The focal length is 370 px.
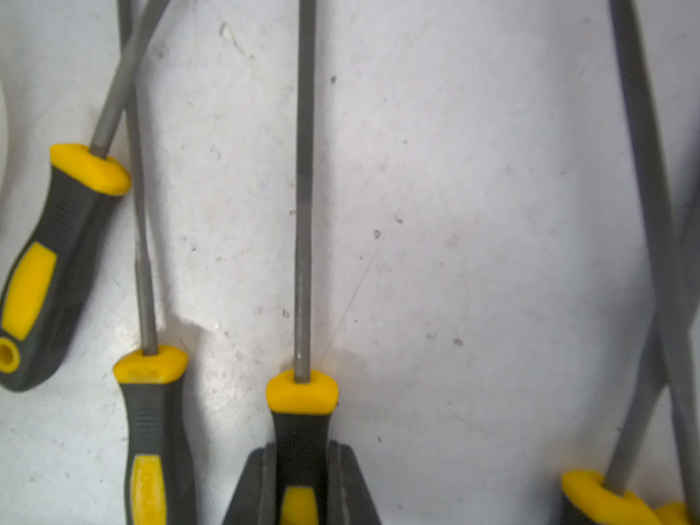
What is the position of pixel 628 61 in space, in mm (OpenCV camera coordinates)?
(56, -38, 83)

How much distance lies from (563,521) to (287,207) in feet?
0.313

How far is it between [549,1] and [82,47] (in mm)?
106

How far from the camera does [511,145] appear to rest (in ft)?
0.289

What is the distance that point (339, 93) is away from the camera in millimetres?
85

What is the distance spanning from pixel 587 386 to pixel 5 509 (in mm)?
164

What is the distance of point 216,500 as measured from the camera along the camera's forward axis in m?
0.101

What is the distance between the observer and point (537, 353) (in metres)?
0.095

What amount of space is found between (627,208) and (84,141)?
128 millimetres

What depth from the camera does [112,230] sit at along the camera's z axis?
8.8 centimetres

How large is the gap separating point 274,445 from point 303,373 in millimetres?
18

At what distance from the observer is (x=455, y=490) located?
3.97 inches

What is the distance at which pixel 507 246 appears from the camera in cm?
9.1

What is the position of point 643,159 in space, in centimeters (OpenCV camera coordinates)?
(6.0, -2.0, 8.6)

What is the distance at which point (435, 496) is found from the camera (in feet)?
0.332

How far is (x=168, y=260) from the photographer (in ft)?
0.295

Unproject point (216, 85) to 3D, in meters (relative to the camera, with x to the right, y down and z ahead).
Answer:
(-0.032, -0.039, 0.084)

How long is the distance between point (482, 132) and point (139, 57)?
8.1 cm
